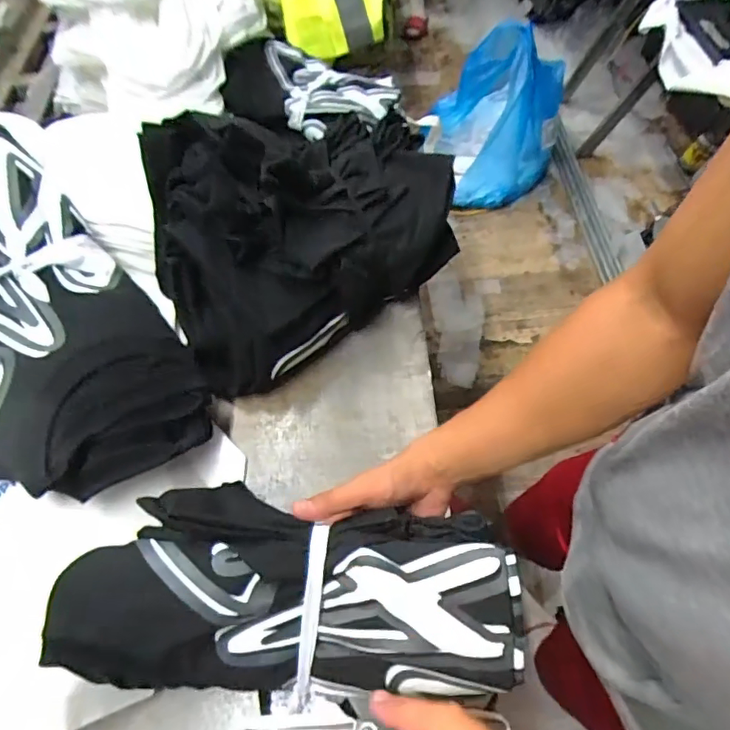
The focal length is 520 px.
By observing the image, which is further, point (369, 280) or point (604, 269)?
point (604, 269)

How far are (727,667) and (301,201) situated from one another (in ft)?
1.785

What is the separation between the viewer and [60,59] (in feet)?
2.661

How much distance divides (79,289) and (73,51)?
1.613 feet

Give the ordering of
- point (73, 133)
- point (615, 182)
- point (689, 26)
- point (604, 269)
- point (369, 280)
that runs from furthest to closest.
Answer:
point (615, 182) > point (604, 269) > point (689, 26) > point (73, 133) > point (369, 280)

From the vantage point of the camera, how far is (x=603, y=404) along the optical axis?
15.66 inches

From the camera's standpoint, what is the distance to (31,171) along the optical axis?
1.965 ft

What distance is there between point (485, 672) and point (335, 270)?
42.1 centimetres

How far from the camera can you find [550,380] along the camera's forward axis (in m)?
0.403

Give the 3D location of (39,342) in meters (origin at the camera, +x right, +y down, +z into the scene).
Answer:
(-0.321, -0.022, 0.511)

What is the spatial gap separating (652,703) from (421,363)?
1.324ft

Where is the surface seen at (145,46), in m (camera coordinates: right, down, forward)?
(-0.325, -0.474, 0.769)

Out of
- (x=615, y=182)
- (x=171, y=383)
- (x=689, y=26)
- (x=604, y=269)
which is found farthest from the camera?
(x=615, y=182)

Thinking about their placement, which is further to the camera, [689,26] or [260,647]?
[689,26]

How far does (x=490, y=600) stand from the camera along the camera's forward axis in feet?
1.278

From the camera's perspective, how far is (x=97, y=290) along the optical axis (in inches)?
21.87

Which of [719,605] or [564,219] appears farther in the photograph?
[564,219]

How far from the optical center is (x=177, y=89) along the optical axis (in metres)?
0.805

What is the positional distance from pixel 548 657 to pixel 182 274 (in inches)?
32.51

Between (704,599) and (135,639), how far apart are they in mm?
379

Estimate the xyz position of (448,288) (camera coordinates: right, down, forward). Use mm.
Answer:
(284, -262, 1771)

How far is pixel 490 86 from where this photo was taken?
1920 millimetres

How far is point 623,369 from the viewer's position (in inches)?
15.13
